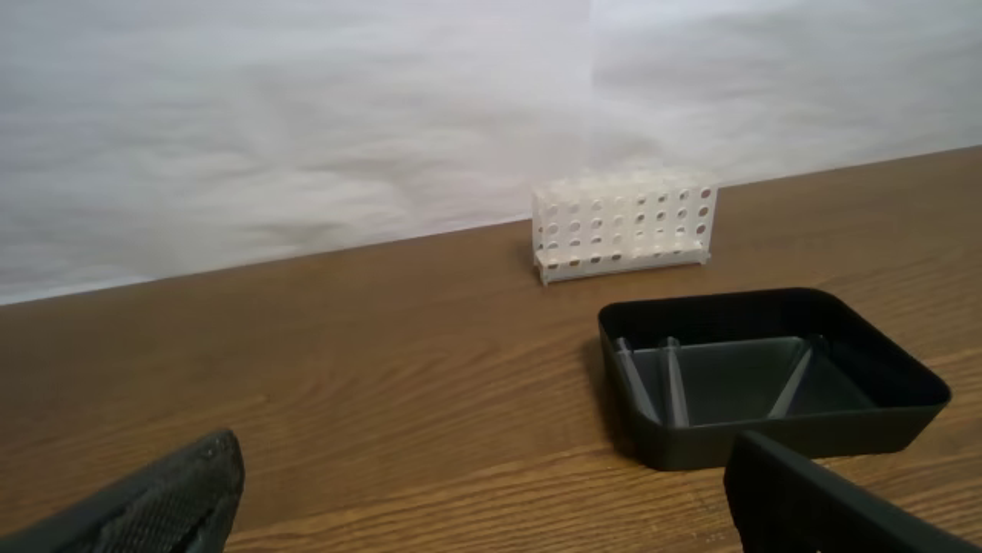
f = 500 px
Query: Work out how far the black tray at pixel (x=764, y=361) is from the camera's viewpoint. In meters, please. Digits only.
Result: 0.384
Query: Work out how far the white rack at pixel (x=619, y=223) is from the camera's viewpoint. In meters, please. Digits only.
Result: 0.490
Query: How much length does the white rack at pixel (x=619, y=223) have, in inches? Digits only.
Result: 7.6
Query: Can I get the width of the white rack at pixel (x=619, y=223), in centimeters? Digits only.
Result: 9.8
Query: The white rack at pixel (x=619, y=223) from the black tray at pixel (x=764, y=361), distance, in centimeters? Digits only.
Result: 18.0
